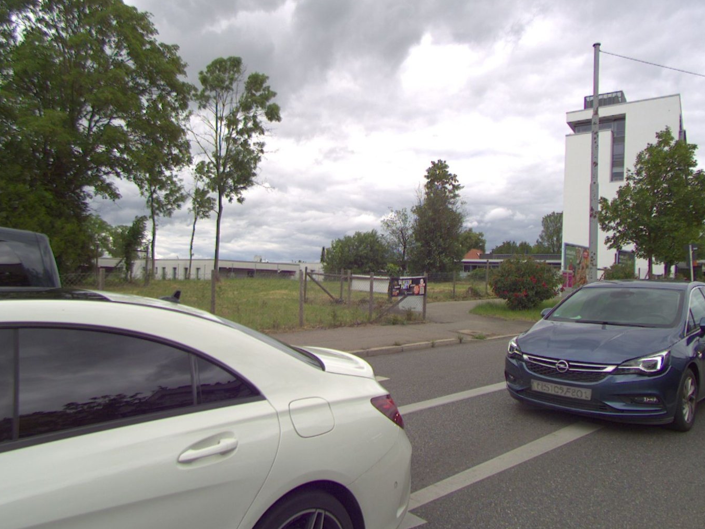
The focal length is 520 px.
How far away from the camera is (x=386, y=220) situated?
61.6 meters

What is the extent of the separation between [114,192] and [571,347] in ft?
73.5

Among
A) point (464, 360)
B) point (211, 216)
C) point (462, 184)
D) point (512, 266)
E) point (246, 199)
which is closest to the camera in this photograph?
point (464, 360)

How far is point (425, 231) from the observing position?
59724 millimetres

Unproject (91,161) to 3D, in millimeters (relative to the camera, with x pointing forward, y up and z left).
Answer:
(24451, 4821, 12676)

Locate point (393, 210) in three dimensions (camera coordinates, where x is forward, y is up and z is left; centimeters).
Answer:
(6004, 602, -465)

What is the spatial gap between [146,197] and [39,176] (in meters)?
15.2

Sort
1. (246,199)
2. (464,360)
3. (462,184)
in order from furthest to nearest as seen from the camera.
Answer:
(462,184) → (246,199) → (464,360)

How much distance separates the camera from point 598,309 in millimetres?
7316

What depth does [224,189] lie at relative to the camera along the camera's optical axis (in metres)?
31.6

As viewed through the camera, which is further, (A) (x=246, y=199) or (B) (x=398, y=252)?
(B) (x=398, y=252)

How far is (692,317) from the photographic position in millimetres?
6503

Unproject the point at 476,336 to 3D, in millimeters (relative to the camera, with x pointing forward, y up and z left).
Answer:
(12358, -1616, -2896)

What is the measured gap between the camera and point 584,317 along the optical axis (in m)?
6.17

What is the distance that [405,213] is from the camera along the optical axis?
60.8 metres

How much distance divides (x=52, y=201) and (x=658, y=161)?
93.7 ft

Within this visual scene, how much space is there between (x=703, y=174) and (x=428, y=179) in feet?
139

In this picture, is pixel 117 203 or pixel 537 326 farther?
pixel 117 203

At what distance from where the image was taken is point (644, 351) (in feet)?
16.8

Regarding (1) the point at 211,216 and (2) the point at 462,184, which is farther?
(2) the point at 462,184

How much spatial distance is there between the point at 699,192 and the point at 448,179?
1611 inches

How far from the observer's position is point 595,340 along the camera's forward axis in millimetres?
5342

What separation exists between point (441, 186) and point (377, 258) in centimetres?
1515
